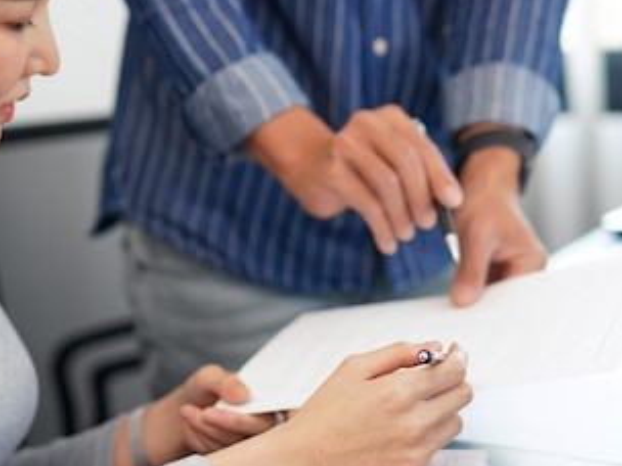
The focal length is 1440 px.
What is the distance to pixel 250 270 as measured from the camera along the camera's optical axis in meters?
1.55

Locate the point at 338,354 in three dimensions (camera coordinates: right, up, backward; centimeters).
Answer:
(2, -10, -118)

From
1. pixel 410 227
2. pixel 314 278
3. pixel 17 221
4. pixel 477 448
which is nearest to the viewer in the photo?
pixel 477 448

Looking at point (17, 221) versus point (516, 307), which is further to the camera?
point (17, 221)

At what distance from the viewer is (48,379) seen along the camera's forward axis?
99.8 inches

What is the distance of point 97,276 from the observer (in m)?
2.57

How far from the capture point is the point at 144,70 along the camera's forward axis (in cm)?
161

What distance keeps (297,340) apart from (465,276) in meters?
0.17

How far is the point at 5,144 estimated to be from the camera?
2308 millimetres

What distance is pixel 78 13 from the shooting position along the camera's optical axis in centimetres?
247

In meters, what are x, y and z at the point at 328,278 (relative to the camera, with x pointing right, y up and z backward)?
(0.02, -0.05, -1.57)

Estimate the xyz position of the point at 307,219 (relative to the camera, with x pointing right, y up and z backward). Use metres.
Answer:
(0.00, 0.01, -1.56)

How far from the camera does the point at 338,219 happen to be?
1563mm

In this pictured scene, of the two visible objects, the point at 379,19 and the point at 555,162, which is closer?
the point at 379,19

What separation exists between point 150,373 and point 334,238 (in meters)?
0.26

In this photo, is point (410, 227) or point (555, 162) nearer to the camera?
point (410, 227)

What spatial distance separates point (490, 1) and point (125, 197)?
0.46 meters

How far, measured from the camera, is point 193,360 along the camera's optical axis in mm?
1566

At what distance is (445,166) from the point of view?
1284mm

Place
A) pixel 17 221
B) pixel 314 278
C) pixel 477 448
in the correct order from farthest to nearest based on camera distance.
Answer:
1. pixel 17 221
2. pixel 314 278
3. pixel 477 448

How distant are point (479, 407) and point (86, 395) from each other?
1632mm

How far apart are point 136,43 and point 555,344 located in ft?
2.33

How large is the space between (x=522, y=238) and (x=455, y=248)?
8cm
